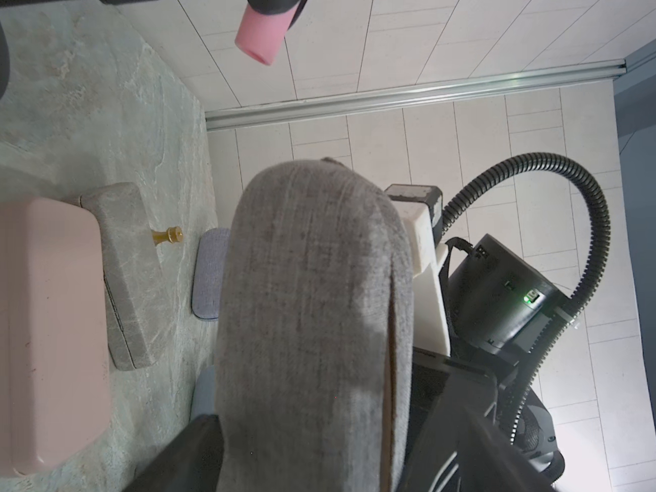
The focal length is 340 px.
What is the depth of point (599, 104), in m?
0.737
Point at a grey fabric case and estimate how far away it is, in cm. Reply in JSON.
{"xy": [138, 303], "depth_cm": 29.7}
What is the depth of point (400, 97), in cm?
70.9
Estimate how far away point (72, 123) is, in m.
0.290
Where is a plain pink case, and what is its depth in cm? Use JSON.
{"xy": [50, 402], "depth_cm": 20.4}
